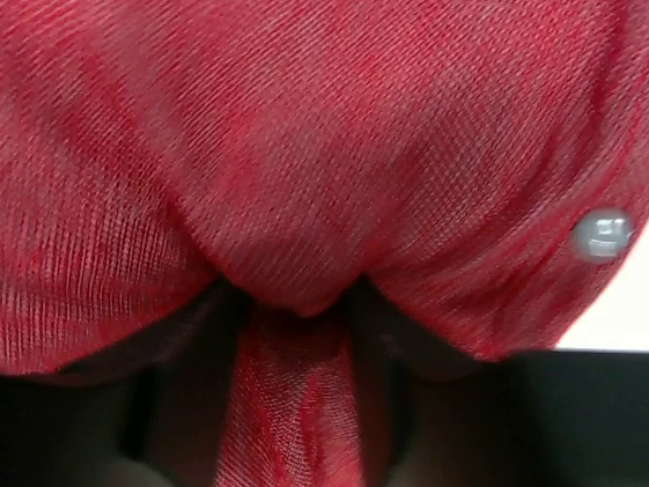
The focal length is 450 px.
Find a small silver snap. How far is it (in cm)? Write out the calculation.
Position in the image: (600, 233)
Endpoints: (572, 236), (631, 236)
Span in the image = 631 - 572 = 59 px
Actual span ≈ 2.1 cm
Depth = focal length × actual span / span in the image = 450 × 2.1 / 59 = 16.0 cm
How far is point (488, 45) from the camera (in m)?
0.152
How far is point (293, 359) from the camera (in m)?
0.173
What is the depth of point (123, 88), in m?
0.145
